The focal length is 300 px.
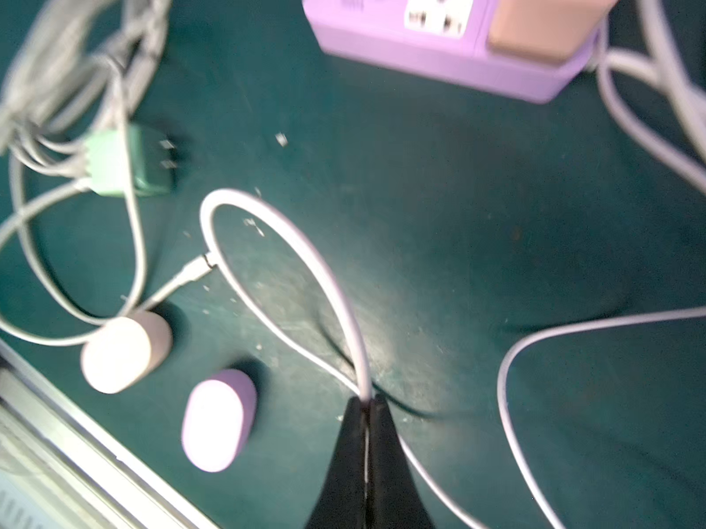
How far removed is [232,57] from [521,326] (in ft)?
0.862

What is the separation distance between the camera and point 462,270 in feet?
0.629

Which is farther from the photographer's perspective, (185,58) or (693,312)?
(185,58)

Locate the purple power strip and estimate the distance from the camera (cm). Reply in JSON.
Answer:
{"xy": [396, 50], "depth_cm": 17.2}

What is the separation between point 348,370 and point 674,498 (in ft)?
0.675

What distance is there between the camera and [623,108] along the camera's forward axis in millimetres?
164

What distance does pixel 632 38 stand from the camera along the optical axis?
0.162 metres

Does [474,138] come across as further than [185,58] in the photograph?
No

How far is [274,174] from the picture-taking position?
0.210 metres

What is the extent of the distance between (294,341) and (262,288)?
0.042 meters

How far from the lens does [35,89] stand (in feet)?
0.738

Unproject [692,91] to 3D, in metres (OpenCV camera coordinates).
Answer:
(0.187, -0.088, 0.152)

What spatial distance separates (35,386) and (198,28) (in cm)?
30.3

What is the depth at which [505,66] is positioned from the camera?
15.4 cm

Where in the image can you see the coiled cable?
(75, 68)

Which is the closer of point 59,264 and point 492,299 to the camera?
point 492,299

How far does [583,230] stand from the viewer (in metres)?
0.177

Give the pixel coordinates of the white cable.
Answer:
(304,247)

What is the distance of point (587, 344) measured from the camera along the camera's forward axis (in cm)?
18.1

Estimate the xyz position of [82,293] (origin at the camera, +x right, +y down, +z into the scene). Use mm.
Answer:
(-218, 21, 248)
